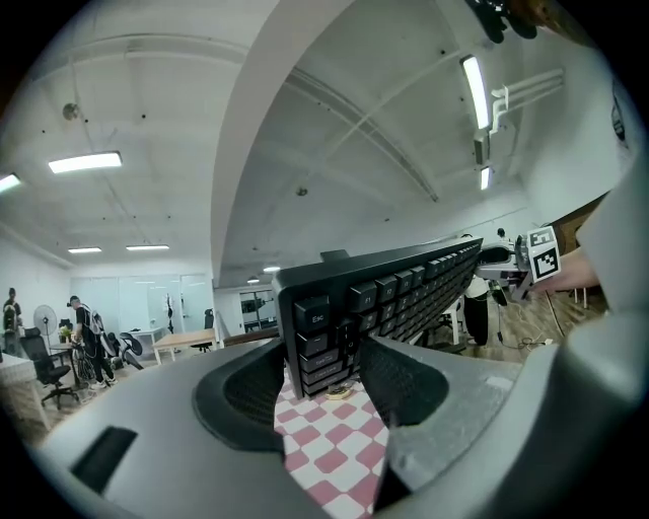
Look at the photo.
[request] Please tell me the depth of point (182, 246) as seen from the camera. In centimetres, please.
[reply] Somewhere near 407.5 centimetres.
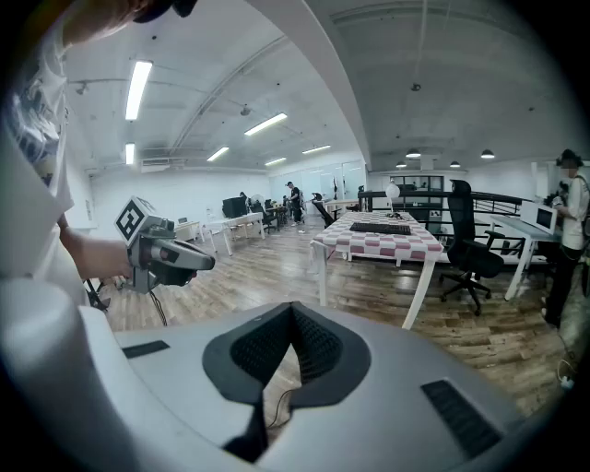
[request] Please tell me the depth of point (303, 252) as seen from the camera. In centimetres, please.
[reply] Somewhere near 275.2 centimetres.
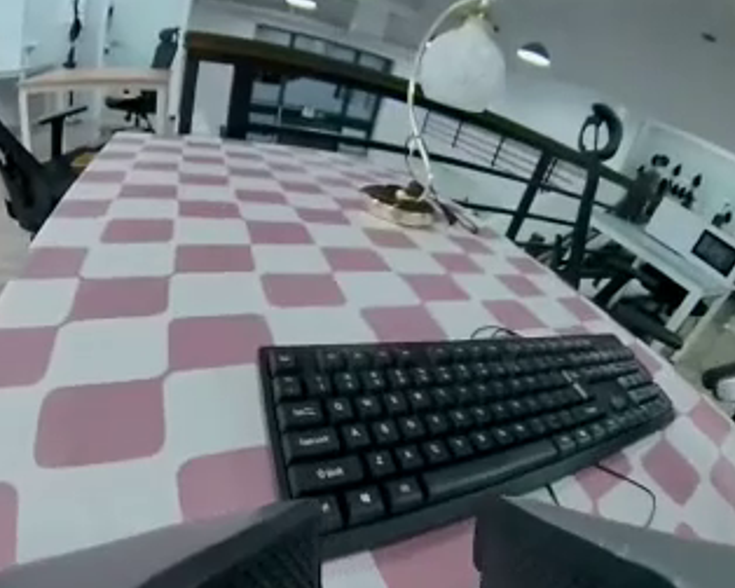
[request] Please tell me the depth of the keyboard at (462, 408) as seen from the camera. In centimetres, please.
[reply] Somewhere near 24.1 centimetres.
